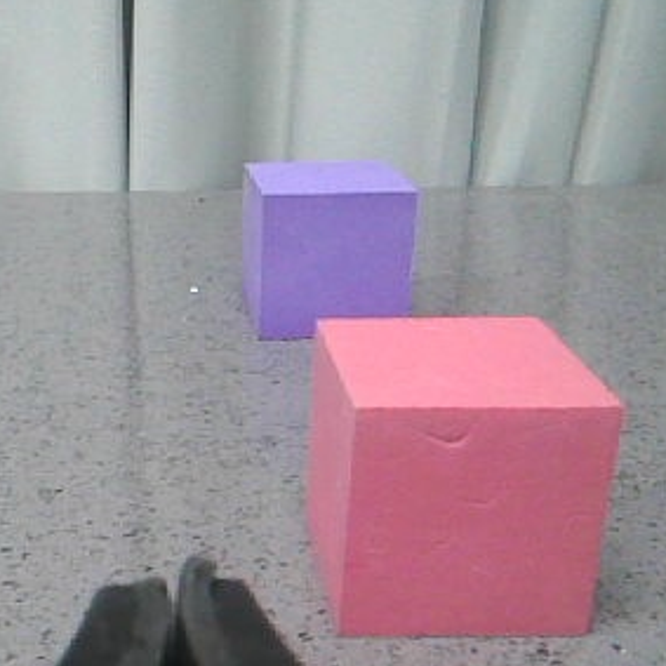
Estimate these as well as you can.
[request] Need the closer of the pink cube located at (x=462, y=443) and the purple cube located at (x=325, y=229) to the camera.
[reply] pink cube
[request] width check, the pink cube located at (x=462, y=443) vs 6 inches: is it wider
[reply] nope
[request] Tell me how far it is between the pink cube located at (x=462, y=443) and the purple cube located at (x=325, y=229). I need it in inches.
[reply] 8.2
